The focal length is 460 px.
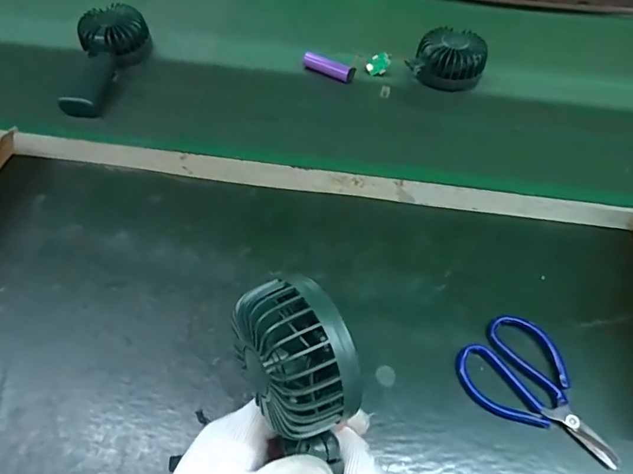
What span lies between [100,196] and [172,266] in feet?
0.39

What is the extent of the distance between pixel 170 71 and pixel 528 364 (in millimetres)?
515

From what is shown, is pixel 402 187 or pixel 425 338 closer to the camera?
pixel 425 338

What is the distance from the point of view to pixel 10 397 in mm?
372

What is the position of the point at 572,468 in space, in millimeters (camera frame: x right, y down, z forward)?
(189, 171, 342)

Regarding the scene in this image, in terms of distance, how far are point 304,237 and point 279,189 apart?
0.219 feet

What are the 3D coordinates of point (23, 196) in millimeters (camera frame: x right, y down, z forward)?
(-303, -42, 480)

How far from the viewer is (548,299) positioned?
16.44 inches

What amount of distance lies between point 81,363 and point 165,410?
0.273ft

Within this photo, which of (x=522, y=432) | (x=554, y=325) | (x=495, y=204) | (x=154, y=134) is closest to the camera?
(x=522, y=432)

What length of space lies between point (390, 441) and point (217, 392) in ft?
0.46

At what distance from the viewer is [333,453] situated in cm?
26.7

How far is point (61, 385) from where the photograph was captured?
374mm

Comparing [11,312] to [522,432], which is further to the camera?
[11,312]

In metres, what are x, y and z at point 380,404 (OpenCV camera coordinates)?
(0.051, 0.134, 0.369)

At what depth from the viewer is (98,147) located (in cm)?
51.2

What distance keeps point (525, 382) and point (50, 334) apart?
39.7cm

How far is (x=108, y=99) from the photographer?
57.2 cm

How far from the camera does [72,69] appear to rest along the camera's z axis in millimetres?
587

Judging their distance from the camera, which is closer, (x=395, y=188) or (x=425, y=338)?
(x=425, y=338)

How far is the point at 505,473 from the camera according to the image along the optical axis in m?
0.34

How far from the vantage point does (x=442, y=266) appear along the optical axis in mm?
435

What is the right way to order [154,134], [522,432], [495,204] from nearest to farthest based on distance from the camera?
[522,432] → [495,204] → [154,134]
